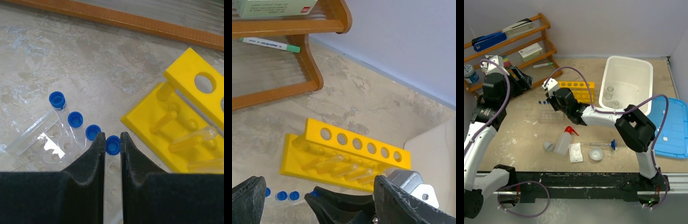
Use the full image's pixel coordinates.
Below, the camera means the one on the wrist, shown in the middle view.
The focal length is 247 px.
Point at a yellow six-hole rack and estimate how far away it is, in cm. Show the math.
Pixel: (343, 154)
Opposite edges: (285, 143), (408, 169)
Size in the image = sqrt((408 - 285)**2 + (169 - 143)**2) = 126 px
Actual size ~ 24.2 cm
Depth = focal length * actual size / size in the image = 247 * 24.2 / 126 = 47.4 cm
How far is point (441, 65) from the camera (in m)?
0.675
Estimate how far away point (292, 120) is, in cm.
48.6
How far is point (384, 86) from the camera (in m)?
0.668
